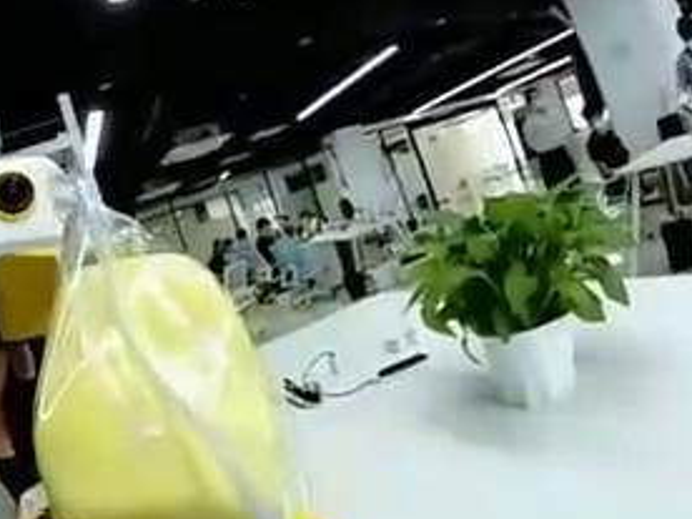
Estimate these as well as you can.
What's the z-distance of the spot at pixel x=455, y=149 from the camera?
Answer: 553.3 cm
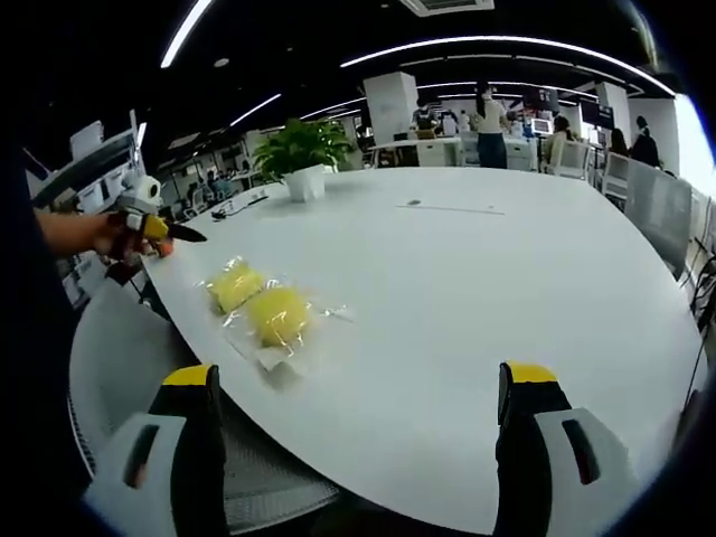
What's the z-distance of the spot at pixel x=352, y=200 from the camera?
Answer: 74.5 cm
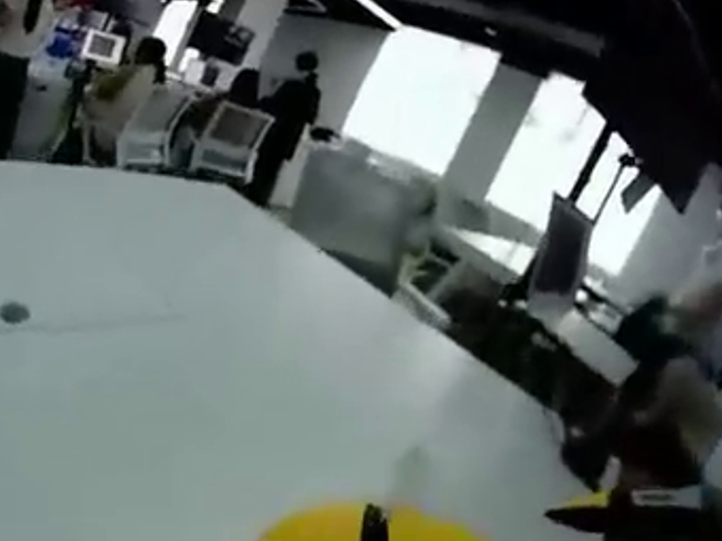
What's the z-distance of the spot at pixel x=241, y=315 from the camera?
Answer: 59.7 cm
